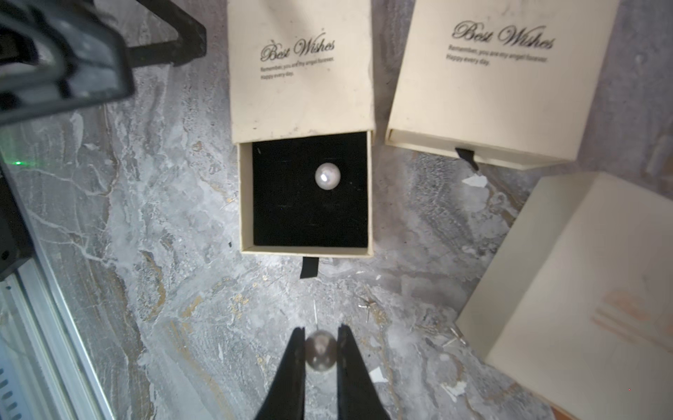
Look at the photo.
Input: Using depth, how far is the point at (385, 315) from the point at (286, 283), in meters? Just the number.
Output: 0.069
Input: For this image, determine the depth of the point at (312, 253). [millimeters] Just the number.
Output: 128
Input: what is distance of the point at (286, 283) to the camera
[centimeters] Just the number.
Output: 16.5
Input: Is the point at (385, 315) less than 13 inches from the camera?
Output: Yes.
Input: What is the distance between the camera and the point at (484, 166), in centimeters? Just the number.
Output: 13.8
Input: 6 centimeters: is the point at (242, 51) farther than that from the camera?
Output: Yes.
